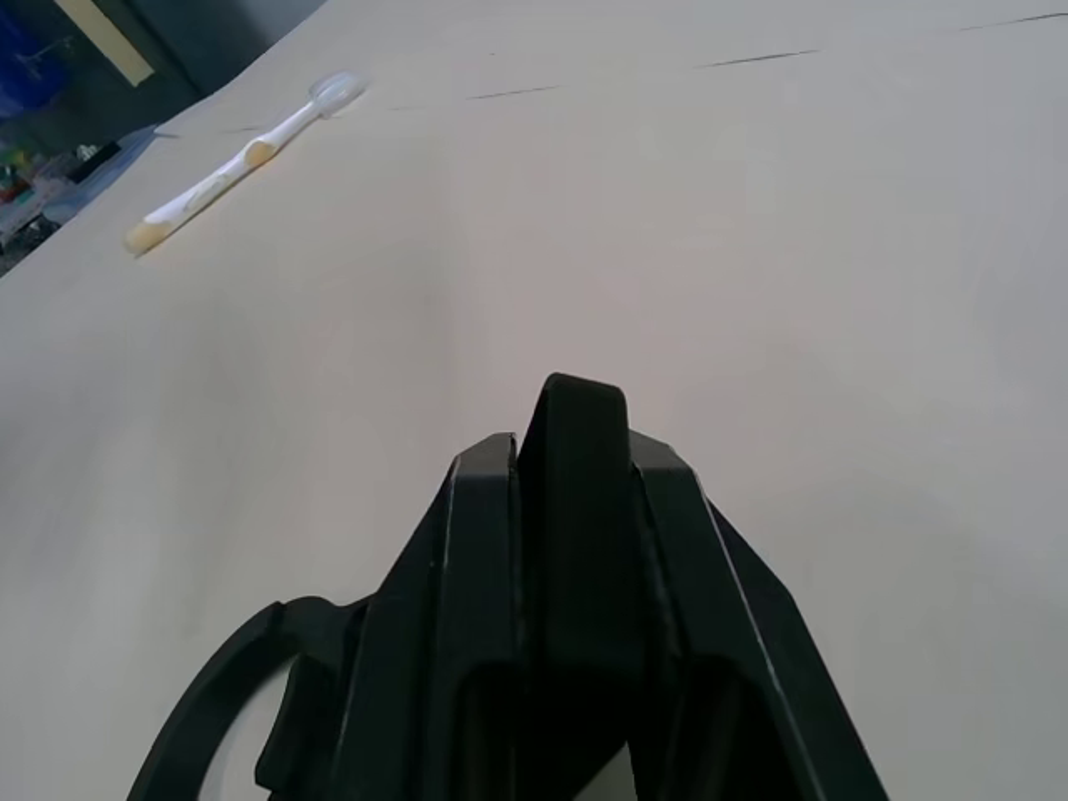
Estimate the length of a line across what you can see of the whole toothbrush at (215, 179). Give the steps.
Physical span ≈ 19.3 cm
Opposite edges: (128, 245), (355, 76)
Apparent span = sqrt((355 - 128)^2 + (245 - 76)^2) = 283 px
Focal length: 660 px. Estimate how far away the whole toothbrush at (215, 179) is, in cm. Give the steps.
Depth = focal length * physical span / apparent span = 660 * 19.3 / 283 = 45.0 cm
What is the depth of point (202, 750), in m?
0.130
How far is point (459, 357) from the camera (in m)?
0.202
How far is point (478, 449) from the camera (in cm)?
8.5
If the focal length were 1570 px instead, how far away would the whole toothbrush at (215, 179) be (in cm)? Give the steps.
Depth = focal length * physical span / apparent span = 1570 * 19.3 / 283 = 107.1 cm
